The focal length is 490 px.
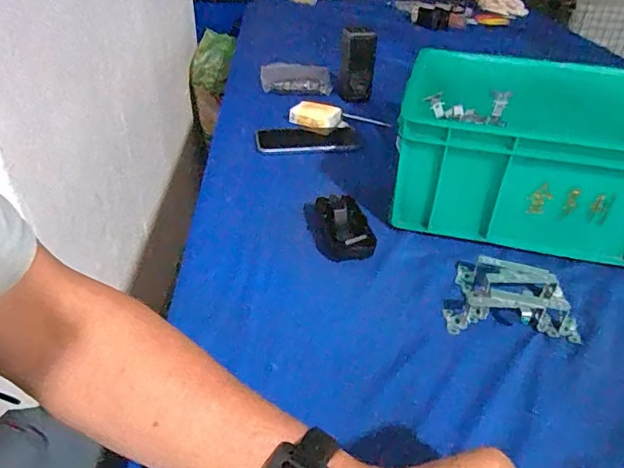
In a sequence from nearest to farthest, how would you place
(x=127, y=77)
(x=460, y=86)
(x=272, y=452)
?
(x=272, y=452) → (x=460, y=86) → (x=127, y=77)

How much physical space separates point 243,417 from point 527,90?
685 millimetres

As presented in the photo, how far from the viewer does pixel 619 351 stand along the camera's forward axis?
49.5 cm

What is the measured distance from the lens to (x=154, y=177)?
1.317 metres

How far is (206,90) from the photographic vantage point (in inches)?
61.38

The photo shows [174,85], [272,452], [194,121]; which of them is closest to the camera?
[272,452]

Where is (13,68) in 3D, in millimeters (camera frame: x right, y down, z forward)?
(-449, -249, 737)

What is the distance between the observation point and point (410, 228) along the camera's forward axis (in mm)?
605

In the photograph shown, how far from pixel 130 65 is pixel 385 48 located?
623 mm

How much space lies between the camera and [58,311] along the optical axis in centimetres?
31.0

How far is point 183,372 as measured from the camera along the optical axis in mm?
314

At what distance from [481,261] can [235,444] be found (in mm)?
337

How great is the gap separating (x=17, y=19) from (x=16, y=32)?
0.019 meters

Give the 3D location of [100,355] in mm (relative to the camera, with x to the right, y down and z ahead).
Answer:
(-135, 78, 313)

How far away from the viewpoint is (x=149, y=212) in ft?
4.389

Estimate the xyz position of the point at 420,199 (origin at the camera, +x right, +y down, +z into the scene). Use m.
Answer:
(0.130, -0.042, 0.584)

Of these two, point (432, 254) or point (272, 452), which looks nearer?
point (272, 452)

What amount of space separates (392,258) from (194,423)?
32.7 centimetres

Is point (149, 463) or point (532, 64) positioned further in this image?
point (532, 64)

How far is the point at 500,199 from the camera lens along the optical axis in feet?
1.838

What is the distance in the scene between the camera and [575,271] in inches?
22.14

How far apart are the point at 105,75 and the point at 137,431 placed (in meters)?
0.907

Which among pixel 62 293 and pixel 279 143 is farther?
pixel 279 143
